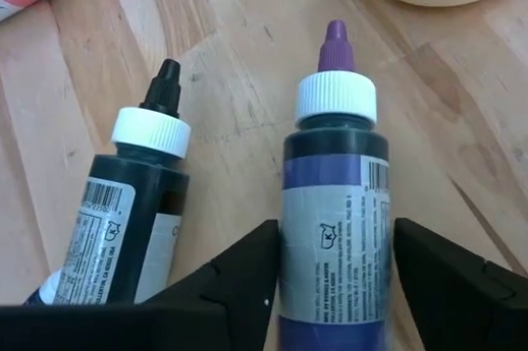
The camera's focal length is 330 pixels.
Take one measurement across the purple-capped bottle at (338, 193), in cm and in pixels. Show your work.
Real size ≈ 3.2 cm
Edge pixels: (282, 193), (388, 193)
Size in the image = 388 - 282 = 106 px
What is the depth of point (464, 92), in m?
0.12
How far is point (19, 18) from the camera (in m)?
0.20
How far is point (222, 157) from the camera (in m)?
0.14
